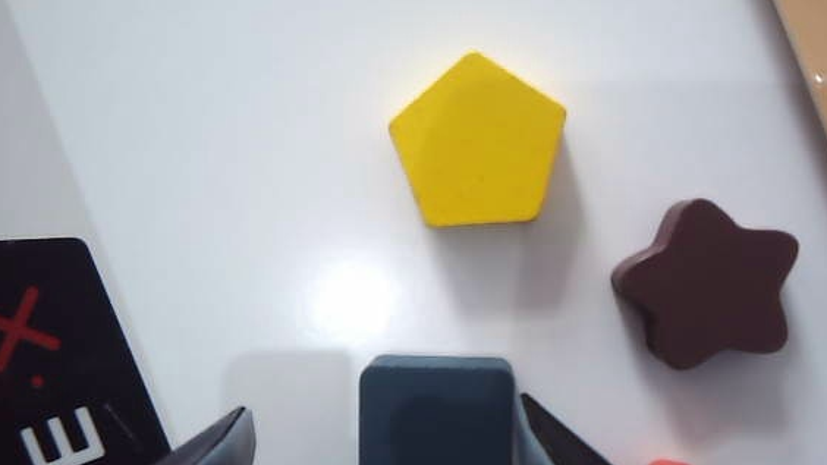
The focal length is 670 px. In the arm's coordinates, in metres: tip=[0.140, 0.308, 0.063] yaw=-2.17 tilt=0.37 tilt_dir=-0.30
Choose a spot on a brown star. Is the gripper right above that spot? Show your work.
Brown star: at (707, 282)
Spot straight below the gripper: (383, 417)
Error right in the picture ≈ 0.062 m
Error up in the picture ≈ 0.034 m
Picture right, in the arm's axes = (cos(yaw), sin(yaw)) = (cos(-2.17), sin(-2.17)) = (-0.564, -0.826)
Picture up, in the arm's axes = (-sin(yaw), cos(yaw)) = (0.826, -0.564)
Move = error right · picture right + error up · picture up = 0.062 · (-0.564, -0.826) + 0.034 · (0.826, -0.564) = (-0.007, -0.070) m
New position = tip + move = (0.140, 0.308) + (-0.007, -0.070) = (0.133, 0.238) m
Distance to move = √((-0.007)² + (-0.070)²) = 0.070 m
Lined up (within 0.02 m)? 0.070 ≥ 0.02, so no
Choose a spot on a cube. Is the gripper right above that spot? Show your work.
Cube: at (439, 437)
Spot straight below the gripper: (383, 417)
Error right in the picture ≈ 0.012 m
Error up in the picture ≈ -0.003 m
Picture right, in the arm's axes = (cos(yaw), sin(yaw)) = (cos(-2.17), sin(-2.17)) = (-0.564, -0.826)
Picture up, in the arm's axes = (-sin(yaw), cos(yaw)) = (0.826, -0.564)
Move = error right · picture right + error up · picture up = 0.012 · (-0.564, -0.826) + (-0.003) · (0.826, -0.564) = (-0.009, -0.008) m
New position = tip + move = (0.140, 0.308) + (-0.009, -0.008) = (0.131, 0.300) m
Distance to move = √((-0.009)² + (-0.008)²) = 0.012 m
Lined up (within 0.02 m)? 0.012 < 0.02, so yes
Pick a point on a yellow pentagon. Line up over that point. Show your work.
Yellow pentagon: at (475, 141)
Spot straight below the gripper: (383, 417)
Error right in the picture ≈ 0.014 m
Error up in the picture ≈ 0.058 m
Picture right, in the arm's axes = (cos(yaw), sin(yaw)) = (cos(-2.17), sin(-2.17)) = (-0.564, -0.826)
Picture up, in the arm's axes = (-sin(yaw), cos(yaw)) = (0.826, -0.564)
Move = error right · picture right + error up · picture up = 0.014 · (-0.564, -0.826) + 0.058 · (0.826, -0.564) = (0.040, -0.044) m
New position = tip + move = (0.140, 0.308) + (0.040, -0.044) = (0.180, 0.264) m
Distance to move = √(0.040² + (-0.044)²) = 0.059 m
Lined up before moving (within 0.02 m)? 0.059 ≥ 0.02, so no
